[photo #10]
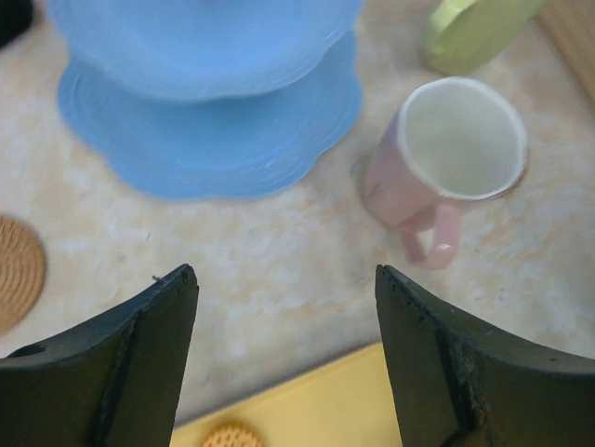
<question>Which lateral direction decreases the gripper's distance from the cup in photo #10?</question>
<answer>Right</answer>
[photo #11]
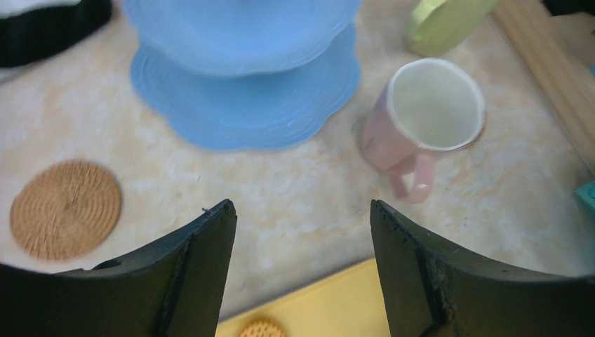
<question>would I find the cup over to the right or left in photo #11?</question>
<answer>Right</answer>
